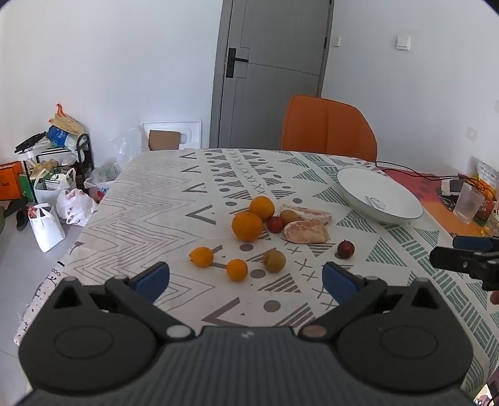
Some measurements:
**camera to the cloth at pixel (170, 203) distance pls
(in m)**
0.360 meters.

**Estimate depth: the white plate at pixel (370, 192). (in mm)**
473 millimeters.

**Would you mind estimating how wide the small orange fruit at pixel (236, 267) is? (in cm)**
2.3 centimeters.

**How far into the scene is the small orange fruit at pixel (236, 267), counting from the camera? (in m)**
0.247 meters.

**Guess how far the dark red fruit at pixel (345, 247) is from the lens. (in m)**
0.296 meters.

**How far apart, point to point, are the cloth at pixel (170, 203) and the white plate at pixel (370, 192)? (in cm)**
41.7 centimeters.

